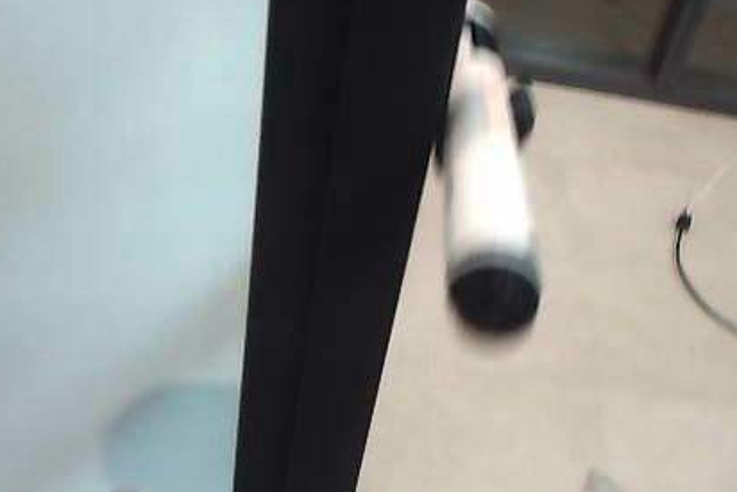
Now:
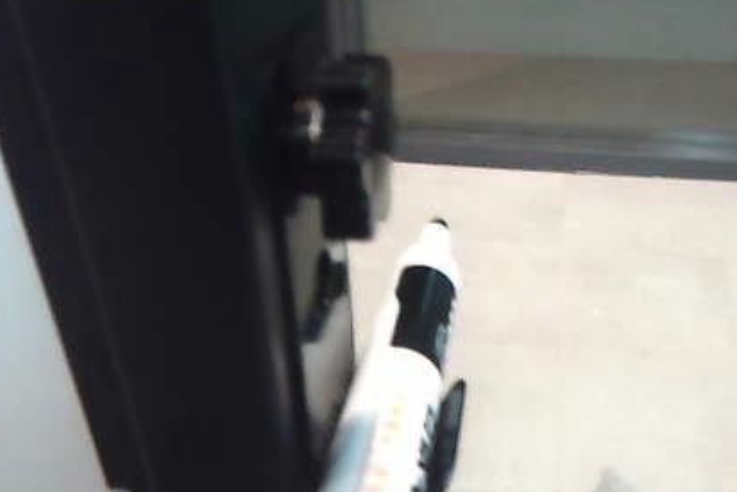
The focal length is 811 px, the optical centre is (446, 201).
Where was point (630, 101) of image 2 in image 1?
[495, 3]
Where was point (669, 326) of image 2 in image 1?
hidden
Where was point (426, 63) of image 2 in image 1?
out of view
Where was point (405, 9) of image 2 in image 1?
out of view
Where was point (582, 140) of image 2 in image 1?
hidden
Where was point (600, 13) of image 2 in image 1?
out of view
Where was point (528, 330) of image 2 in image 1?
hidden
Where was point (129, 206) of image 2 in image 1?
out of view
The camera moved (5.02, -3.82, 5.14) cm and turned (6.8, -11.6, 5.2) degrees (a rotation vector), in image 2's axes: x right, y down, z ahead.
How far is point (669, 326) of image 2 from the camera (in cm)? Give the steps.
Match in image 1: hidden, so can't triangulate
Depth ≈ 145.7 cm
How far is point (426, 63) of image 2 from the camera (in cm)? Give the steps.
Match in image 1: out of view, so can't triangulate
Depth ≈ 186.0 cm
